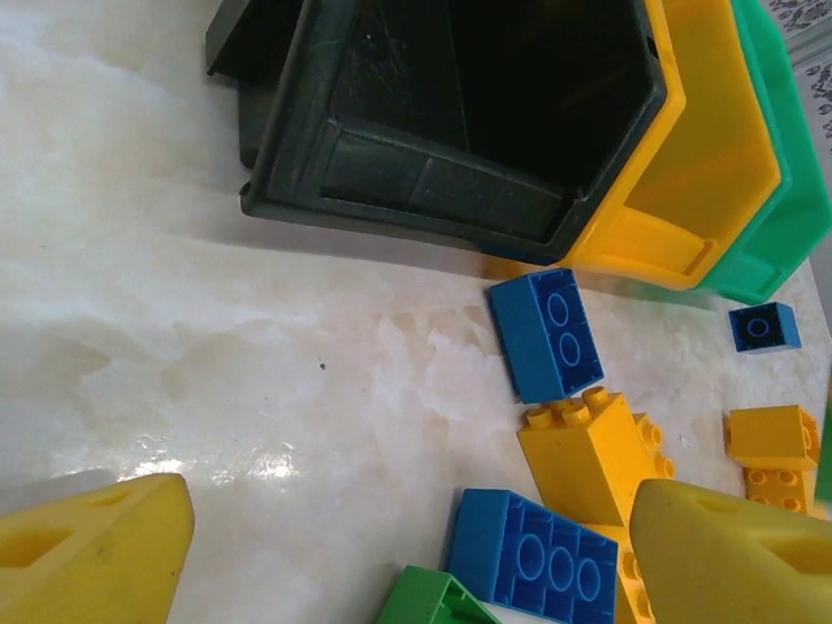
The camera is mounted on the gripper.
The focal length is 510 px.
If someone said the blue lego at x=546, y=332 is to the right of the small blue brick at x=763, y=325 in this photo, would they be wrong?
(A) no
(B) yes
(B)
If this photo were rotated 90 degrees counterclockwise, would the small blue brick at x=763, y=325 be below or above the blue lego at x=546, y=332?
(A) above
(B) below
(A)
